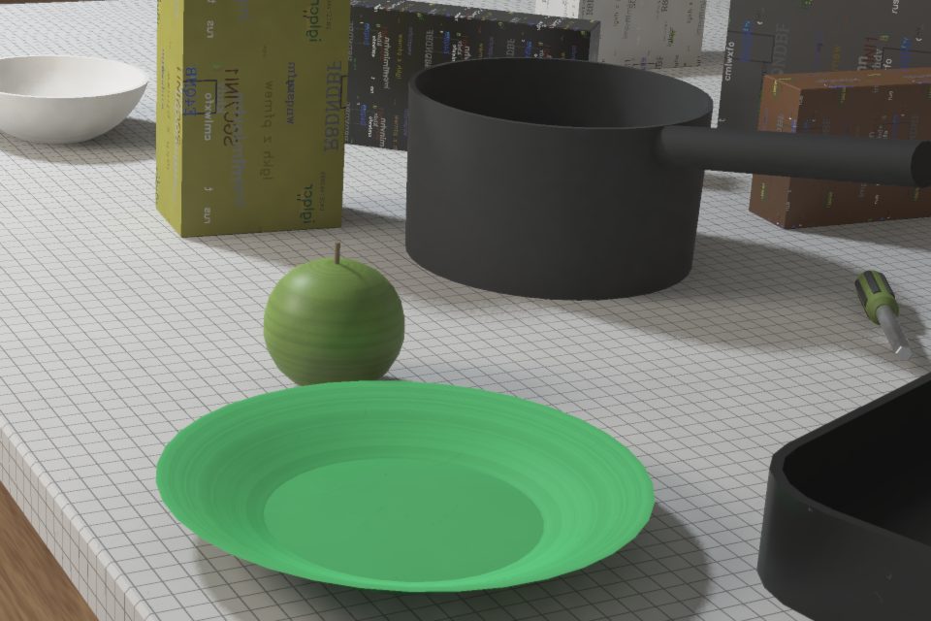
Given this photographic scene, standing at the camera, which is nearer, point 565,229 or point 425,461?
point 425,461

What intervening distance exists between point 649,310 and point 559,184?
83mm

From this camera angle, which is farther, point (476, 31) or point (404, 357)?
point (476, 31)

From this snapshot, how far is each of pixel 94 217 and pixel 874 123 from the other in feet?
1.553

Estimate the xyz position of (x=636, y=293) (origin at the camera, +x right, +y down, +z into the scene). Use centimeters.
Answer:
(9.3, -0.9, 104.2)

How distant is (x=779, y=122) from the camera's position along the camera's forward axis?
1.171 m

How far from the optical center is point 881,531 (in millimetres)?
683

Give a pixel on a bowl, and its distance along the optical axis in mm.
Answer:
[66,81], 1328 mm

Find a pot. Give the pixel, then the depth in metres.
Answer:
(588, 180), 1.006 metres

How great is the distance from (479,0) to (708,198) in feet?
2.150

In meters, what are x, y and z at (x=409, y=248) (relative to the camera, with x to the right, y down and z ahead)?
(-0.031, -0.035, 1.083)

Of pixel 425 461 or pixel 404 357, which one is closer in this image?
pixel 425 461

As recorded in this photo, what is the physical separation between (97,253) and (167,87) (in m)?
0.107

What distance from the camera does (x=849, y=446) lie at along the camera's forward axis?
2.575 feet

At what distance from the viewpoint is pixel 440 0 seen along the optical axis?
71.69 inches

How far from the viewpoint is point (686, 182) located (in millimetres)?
1043

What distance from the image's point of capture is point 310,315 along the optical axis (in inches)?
33.62

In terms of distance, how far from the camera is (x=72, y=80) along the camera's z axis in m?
1.329

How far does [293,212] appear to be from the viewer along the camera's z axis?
1.111m
